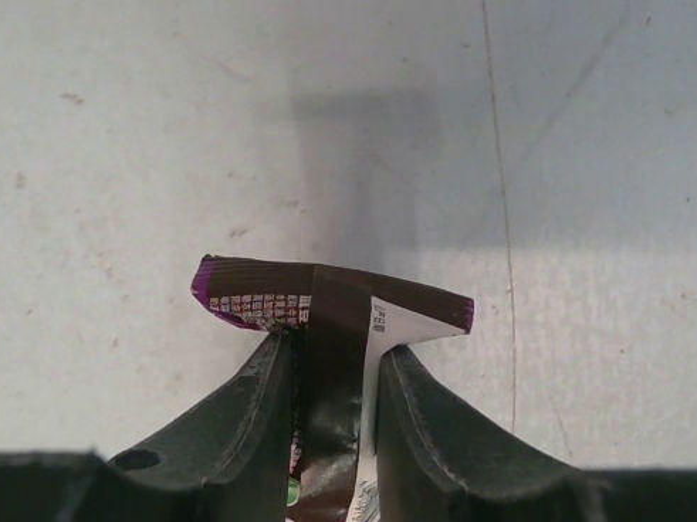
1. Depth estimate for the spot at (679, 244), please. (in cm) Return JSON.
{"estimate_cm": 15.5}
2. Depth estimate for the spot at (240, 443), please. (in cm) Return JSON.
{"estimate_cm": 7.9}
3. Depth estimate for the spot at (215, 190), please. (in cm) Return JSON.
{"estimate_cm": 18.1}
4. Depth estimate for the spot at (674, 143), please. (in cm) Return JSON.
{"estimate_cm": 14.6}
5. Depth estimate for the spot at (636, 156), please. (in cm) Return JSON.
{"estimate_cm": 14.9}
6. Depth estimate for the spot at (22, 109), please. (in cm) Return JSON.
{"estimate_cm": 18.6}
